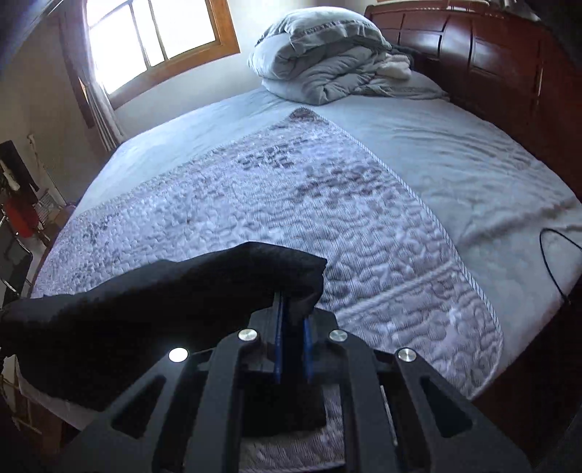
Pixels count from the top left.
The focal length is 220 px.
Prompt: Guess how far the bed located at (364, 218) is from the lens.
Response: approximately 31.1 cm

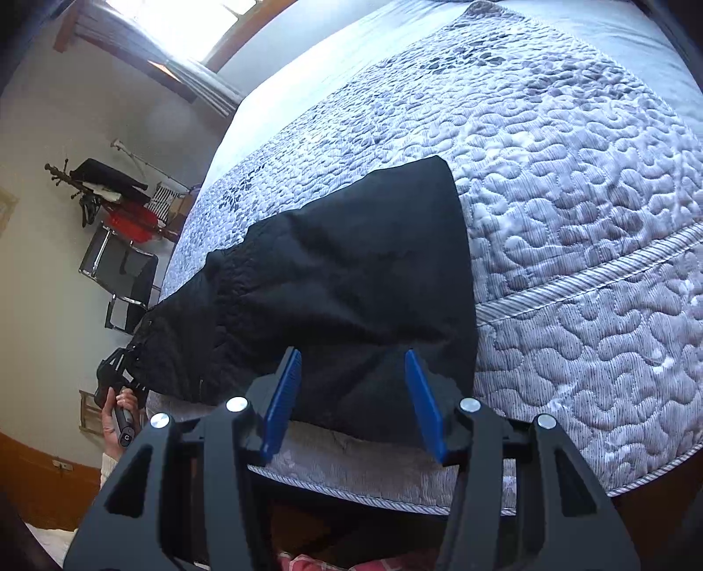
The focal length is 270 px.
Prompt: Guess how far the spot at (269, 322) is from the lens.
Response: approximately 23.2 cm

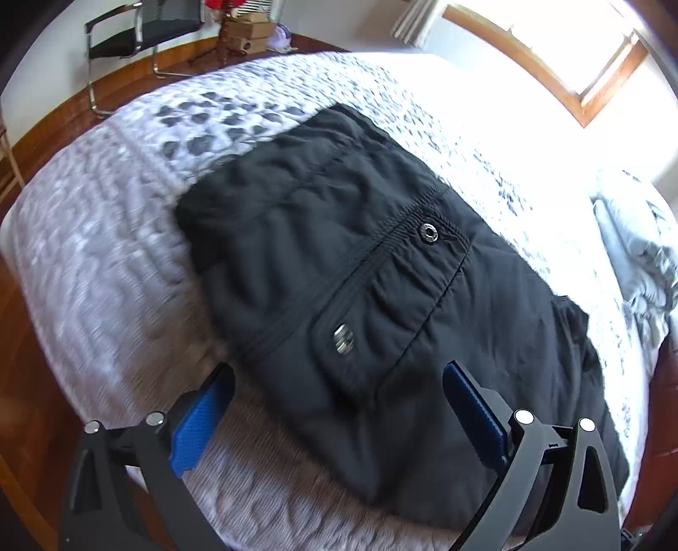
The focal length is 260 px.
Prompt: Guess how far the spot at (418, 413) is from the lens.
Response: approximately 11.7 cm

